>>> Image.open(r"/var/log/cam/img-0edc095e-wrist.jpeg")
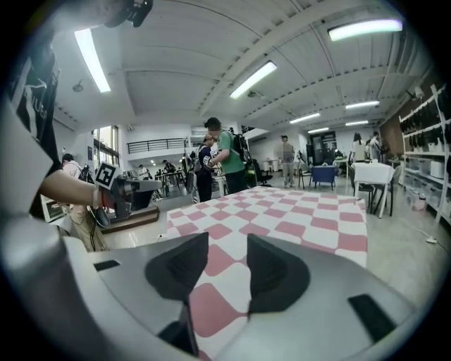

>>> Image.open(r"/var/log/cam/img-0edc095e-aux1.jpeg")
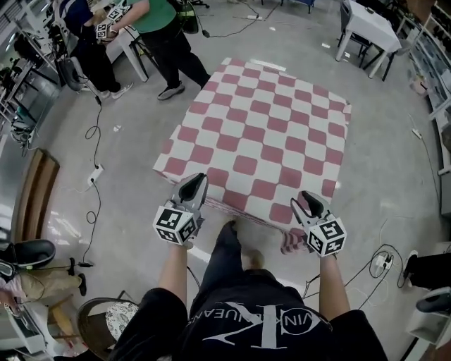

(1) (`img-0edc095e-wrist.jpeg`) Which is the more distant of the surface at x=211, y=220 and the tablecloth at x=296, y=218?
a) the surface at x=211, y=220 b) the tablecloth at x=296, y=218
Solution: a
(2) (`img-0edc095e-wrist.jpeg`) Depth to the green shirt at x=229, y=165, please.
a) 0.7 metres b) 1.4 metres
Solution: b
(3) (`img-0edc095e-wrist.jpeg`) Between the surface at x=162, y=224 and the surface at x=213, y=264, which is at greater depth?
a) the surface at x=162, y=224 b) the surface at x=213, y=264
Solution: a
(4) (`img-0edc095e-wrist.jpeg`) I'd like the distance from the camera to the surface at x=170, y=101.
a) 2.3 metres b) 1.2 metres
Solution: a
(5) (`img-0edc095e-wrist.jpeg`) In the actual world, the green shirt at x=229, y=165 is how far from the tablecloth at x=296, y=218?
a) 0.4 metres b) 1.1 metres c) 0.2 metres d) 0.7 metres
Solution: b
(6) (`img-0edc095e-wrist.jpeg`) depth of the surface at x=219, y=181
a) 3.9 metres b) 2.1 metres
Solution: b
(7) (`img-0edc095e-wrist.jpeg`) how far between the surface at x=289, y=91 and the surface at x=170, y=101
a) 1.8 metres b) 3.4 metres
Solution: b
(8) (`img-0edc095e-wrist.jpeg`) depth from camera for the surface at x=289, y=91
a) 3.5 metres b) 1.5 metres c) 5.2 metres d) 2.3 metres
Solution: d
